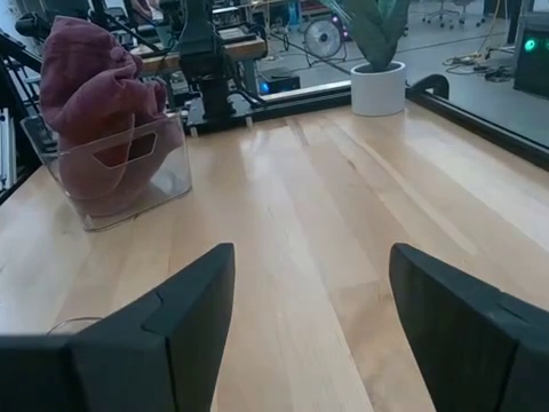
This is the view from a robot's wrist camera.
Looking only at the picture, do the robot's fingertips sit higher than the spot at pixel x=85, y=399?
Yes.
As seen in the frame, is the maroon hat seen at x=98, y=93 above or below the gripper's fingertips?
The maroon hat seen at x=98, y=93 appears above the gripper's fingertips in the frame.
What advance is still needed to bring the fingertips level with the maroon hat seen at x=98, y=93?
Along the tool axis, the maroon hat seen at x=98, y=93 sits beyond the tool tip by 32.0 centimetres.
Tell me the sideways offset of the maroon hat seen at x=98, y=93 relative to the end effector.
Laterally, the maroon hat seen at x=98, y=93 lies away from the gripper tips by 19.7 centimetres to the left.
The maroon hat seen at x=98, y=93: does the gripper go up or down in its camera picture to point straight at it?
In the gripper's camera frame, the direction toward the maroon hat seen at x=98, y=93 is up.
